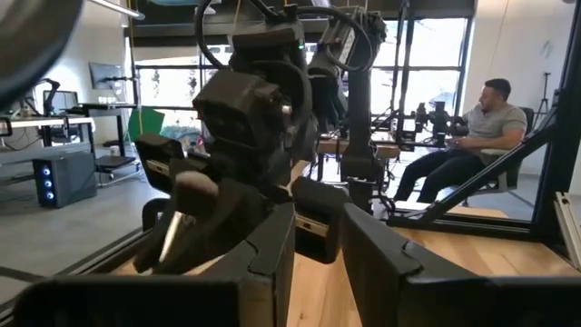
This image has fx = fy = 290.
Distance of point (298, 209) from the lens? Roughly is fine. Point (298, 209) sits about 20 cm away.
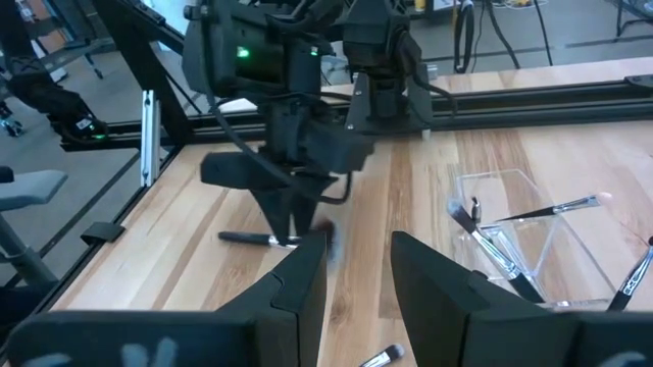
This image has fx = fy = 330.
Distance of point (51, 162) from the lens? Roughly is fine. Point (51, 162) sits about 236 cm away.
